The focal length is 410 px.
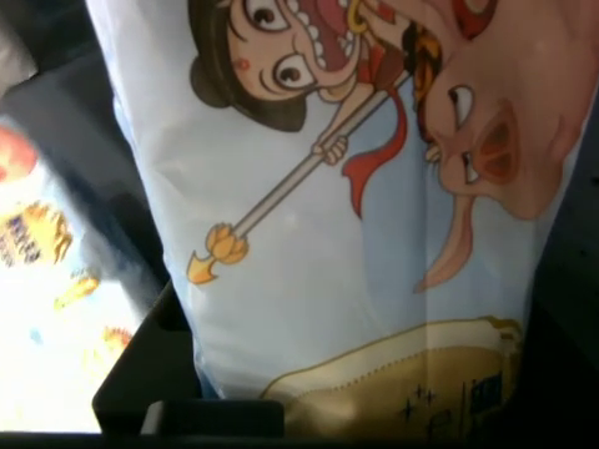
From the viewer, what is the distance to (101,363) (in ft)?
0.488

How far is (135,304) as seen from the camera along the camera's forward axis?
0.549 feet

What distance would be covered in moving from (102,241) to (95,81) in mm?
265

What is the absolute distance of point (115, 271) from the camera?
0.177 metres

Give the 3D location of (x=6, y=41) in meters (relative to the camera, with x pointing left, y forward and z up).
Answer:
(0.259, 0.359, 0.162)

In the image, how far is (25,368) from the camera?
14.9cm

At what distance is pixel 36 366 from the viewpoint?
0.149 m

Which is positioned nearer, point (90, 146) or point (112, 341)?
point (112, 341)

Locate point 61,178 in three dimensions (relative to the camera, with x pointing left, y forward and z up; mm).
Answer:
(121, 207, 23)

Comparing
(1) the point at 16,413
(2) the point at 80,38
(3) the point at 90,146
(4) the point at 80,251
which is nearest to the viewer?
(1) the point at 16,413

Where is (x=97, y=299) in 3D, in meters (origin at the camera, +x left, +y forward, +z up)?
(0.081, 0.164, -0.030)

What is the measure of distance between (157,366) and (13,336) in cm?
11.5

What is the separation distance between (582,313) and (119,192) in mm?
348

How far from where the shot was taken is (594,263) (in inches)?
10.08

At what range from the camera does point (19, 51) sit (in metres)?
0.374

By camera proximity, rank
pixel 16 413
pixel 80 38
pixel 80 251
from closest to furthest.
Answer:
pixel 16 413 < pixel 80 251 < pixel 80 38

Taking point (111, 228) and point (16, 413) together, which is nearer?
point (16, 413)

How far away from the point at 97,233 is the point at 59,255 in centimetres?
1.9

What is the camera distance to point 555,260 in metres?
0.276

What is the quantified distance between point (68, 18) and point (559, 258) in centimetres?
50.5

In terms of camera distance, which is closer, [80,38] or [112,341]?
[112,341]

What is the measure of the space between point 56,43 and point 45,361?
0.384m

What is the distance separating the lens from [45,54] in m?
0.402
